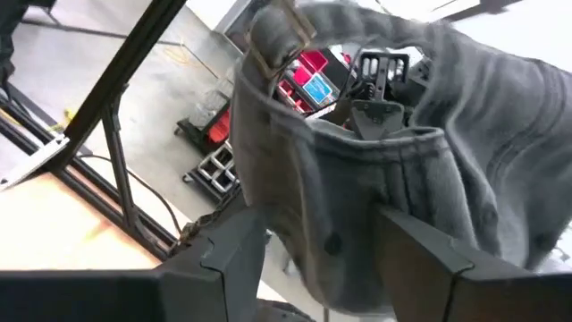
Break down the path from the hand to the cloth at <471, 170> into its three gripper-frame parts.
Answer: 6.5 cm to the right / 1.2 cm up / 1.3 cm forward
